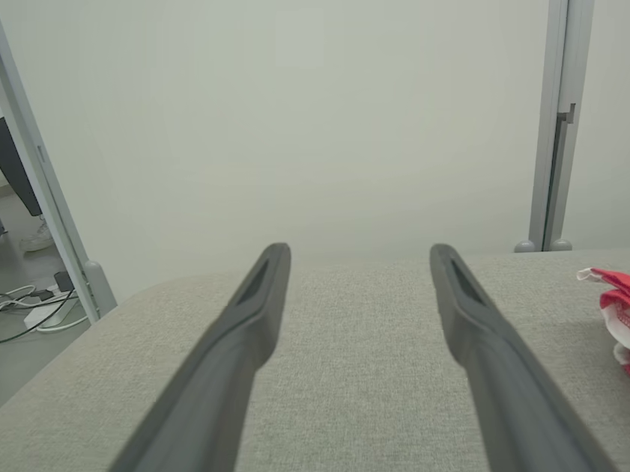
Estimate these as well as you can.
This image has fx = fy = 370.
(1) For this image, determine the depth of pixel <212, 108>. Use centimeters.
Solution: ~73.1cm.
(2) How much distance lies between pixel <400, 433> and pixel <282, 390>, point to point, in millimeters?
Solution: ~97mm.
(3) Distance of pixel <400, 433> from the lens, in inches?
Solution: ~9.2in.
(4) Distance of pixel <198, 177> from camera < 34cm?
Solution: No.
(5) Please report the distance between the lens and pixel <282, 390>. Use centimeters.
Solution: ~29.0cm.
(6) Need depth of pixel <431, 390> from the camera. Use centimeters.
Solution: ~25.9cm.
